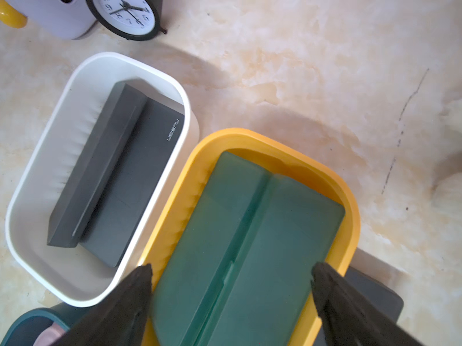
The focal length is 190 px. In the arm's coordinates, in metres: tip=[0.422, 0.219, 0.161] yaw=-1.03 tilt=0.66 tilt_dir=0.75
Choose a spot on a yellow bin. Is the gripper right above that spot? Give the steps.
Yellow bin: at (253, 147)
Going straight down, the gripper lands at: (244, 249)
Gap right in the image ~ 0.009 m
Gap up in the image ~ 0.090 m
Image right, in the arm's axes = (cos(yaw), sin(yaw)) = (cos(-1.03), sin(-1.03)) = (0.515, -0.857)
Image up, in the arm's axes = (-sin(yaw), cos(yaw)) = (0.857, 0.515)
Move = gap right * image right + gap up * image up = 0.009 * (0.515, -0.857) + 0.090 * (0.857, 0.515) = (0.082, 0.039) m
Target = tip + move = (0.422, 0.219) + (0.082, 0.039) = (0.504, 0.258) m
Length of the move = sqrt(0.082**2 + 0.039**2) = 0.091 m
Lined up (within 0.02 m)? 0.091 >= 0.02, so no
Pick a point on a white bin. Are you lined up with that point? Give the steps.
White bin: at (69, 270)
Going straight down, the gripper lands at: (244, 249)
Gap right in the image ~ -0.216 m
Gap up in the image ~ -0.037 m
Image right, in the arm's axes = (cos(yaw), sin(yaw)) = (cos(-1.03), sin(-1.03)) = (0.515, -0.857)
Image up, in the arm's axes = (-sin(yaw), cos(yaw)) = (0.857, 0.515)
Move = gap right * image right + gap up * image up = -0.216 * (0.515, -0.857) + (-0.037) * (0.857, 0.515) = (-0.143, 0.166) m
Target = tip + move = (0.422, 0.219) + (-0.143, 0.166) = (0.279, 0.385) m
Length of the move = sqrt((-0.143)**2 + 0.166**2) = 0.219 m
Lined up (within 0.02 m)? 0.219 >= 0.02, so no
